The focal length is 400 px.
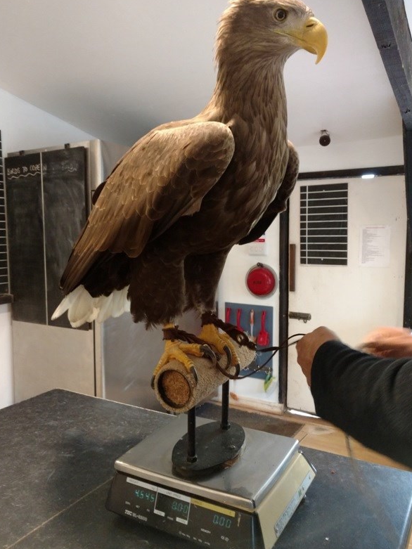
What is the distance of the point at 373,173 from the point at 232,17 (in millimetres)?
1767

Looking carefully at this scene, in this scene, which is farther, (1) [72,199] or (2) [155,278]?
(1) [72,199]

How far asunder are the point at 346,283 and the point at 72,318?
1.81m

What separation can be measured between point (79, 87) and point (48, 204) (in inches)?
25.0

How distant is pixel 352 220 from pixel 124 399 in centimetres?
174

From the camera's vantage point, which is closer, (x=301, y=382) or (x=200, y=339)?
(x=200, y=339)

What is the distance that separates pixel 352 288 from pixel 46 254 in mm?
1846

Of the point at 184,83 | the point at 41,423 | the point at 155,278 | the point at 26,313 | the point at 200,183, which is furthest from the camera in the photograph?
the point at 26,313

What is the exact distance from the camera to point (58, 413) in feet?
4.79

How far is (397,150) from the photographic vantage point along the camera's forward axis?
2.29m

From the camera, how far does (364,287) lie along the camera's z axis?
97.4 inches

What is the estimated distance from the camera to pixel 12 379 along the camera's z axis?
2.46 metres

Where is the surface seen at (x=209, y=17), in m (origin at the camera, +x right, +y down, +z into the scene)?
(0.01, -0.93, 1.44)

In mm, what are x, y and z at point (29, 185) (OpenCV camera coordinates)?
(-998, -500, 2229)

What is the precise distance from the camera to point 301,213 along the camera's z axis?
2622mm

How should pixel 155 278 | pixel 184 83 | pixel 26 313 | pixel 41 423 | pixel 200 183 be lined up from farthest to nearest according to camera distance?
1. pixel 26 313
2. pixel 184 83
3. pixel 41 423
4. pixel 155 278
5. pixel 200 183

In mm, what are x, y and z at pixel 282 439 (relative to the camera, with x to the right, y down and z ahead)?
(197, 426, 1026)

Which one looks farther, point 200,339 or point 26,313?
point 26,313

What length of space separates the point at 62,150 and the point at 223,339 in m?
1.53

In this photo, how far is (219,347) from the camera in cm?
106

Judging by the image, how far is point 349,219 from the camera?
2.48 meters

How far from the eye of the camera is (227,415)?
41.1 inches

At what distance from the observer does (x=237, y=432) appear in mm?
1027
